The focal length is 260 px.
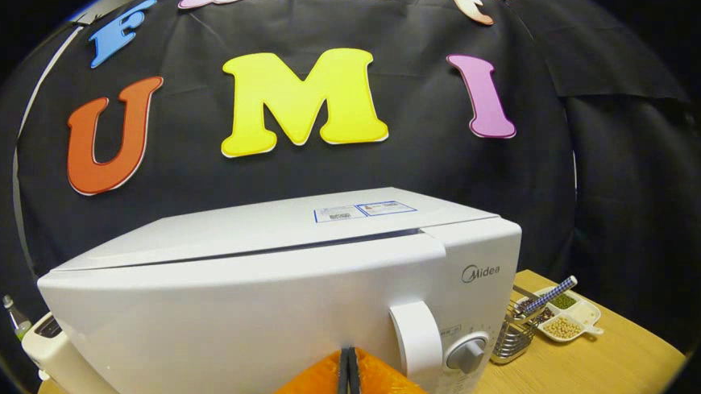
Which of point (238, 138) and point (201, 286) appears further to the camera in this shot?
point (238, 138)

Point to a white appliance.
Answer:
(73, 371)

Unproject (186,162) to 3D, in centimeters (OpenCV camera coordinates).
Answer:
(-31.6, -9.0, 42.7)

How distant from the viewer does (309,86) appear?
0.490 m

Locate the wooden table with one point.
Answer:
(589, 387)

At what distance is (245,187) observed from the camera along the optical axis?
460mm

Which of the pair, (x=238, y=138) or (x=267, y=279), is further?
(x=238, y=138)

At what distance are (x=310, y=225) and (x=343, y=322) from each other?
7.9 centimetres

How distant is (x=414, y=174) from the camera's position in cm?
52.7

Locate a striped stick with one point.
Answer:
(548, 295)

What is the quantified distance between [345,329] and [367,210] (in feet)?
0.364

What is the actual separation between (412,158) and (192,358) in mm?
520

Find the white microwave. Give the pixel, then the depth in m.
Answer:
(259, 298), 0.109 m

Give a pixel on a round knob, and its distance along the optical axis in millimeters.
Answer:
(467, 353), 138 millimeters

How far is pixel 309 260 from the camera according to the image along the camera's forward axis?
11.8cm

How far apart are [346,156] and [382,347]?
42.5 centimetres

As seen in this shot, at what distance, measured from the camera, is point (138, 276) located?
101 mm

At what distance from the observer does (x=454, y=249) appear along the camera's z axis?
5.02 inches

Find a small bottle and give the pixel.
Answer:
(15,316)

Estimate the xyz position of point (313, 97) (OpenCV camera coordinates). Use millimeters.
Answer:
(-74, -234, 492)

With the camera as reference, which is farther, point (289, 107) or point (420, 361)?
point (289, 107)

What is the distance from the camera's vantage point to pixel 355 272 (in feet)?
0.384

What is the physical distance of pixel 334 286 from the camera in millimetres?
116
